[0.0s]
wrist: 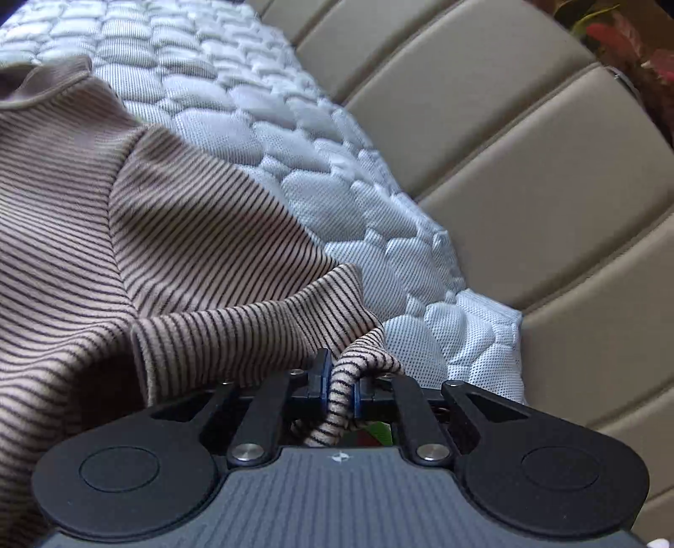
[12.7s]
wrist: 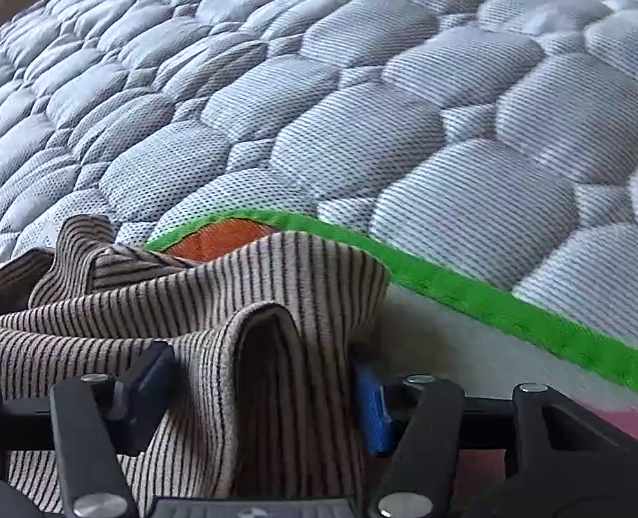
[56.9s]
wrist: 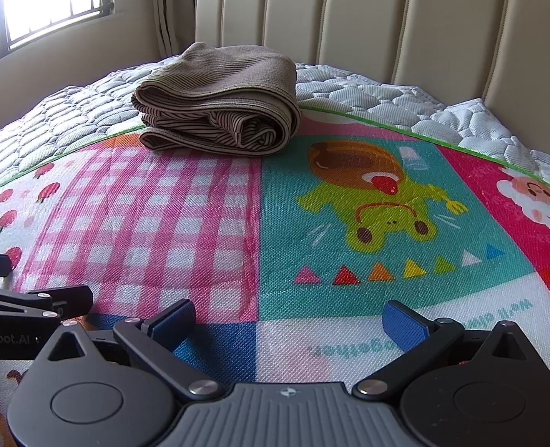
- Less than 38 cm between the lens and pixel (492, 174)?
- Yes.
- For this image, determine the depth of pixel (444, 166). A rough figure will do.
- Looks like 25 cm.
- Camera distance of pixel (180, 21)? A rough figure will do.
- Roughly 131 cm from the viewpoint.
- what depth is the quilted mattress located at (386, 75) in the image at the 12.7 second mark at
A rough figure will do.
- About 25 cm.
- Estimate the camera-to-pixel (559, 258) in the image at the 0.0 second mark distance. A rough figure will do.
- Approximately 27 cm.
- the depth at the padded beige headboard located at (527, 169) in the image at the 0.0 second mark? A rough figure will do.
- The depth is 28 cm.
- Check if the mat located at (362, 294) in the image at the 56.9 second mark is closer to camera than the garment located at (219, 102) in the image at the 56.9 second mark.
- Yes.
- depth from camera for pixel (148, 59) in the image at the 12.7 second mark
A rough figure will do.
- Close to 34 cm.
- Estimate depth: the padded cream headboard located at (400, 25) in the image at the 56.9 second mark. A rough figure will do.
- Its depth is about 41 cm.
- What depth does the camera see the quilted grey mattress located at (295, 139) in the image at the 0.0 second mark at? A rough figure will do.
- That's 27 cm.
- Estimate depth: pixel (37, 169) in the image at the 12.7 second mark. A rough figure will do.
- 30 cm or so.
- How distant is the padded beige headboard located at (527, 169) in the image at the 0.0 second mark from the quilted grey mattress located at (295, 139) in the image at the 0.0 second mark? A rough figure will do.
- Roughly 24 cm.
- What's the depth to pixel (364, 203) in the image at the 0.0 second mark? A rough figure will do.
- Somewhere near 28 cm.
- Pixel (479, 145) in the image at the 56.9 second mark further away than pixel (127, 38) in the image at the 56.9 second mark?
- No.
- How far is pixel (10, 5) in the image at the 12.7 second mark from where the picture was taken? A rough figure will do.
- Its depth is about 113 cm.
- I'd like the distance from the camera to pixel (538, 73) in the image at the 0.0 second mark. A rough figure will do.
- 24 cm or so.
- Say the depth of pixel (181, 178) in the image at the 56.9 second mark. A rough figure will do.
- Roughly 23 cm from the viewpoint.
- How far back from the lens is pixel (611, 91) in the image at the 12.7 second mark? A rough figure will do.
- The depth is 20 cm.
